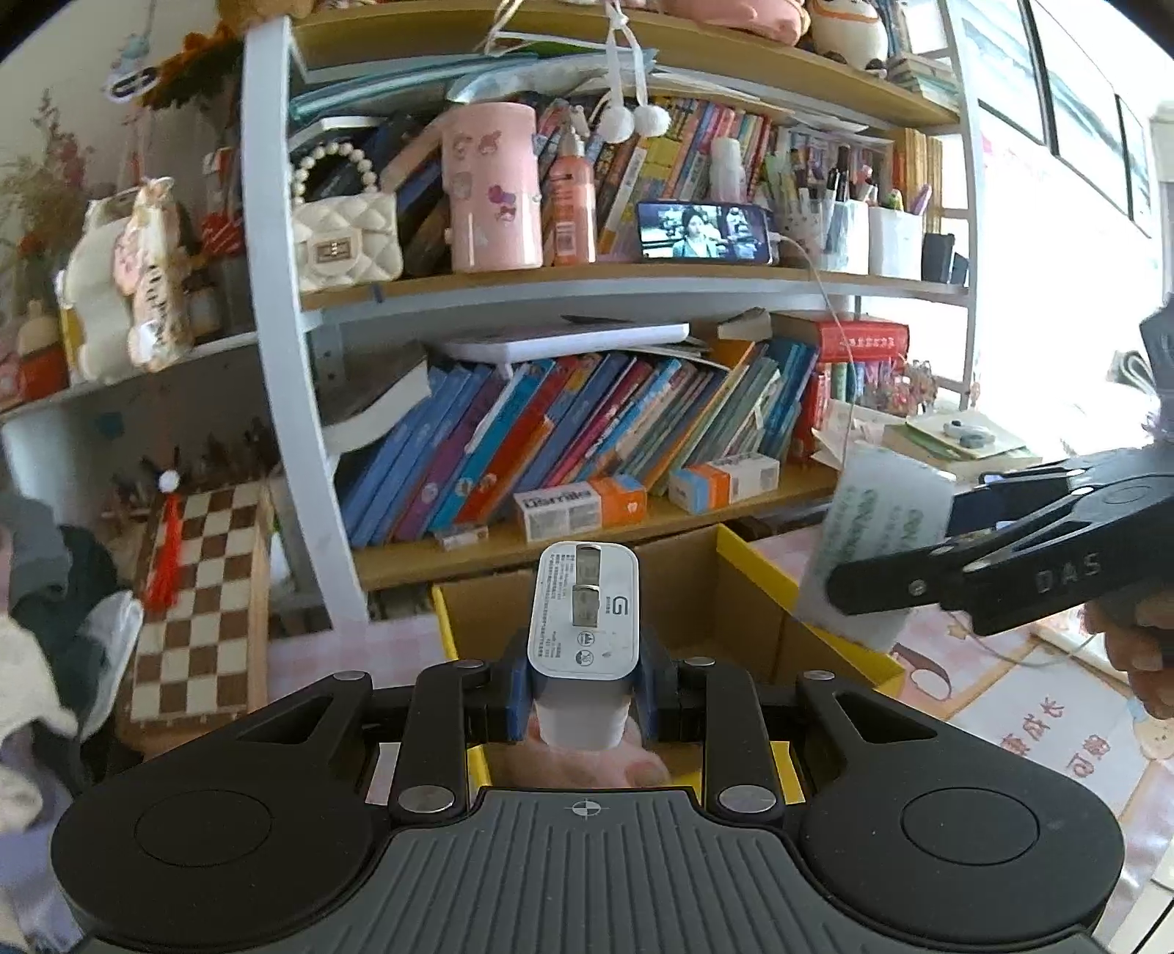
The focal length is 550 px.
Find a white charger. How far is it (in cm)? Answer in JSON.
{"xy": [585, 617], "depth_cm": 12.6}
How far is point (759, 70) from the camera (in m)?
0.500
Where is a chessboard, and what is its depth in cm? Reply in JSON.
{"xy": [197, 667], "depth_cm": 35.4}
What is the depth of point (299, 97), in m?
0.338
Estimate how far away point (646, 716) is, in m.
0.096
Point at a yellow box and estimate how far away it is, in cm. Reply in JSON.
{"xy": [711, 597], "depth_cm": 46.2}
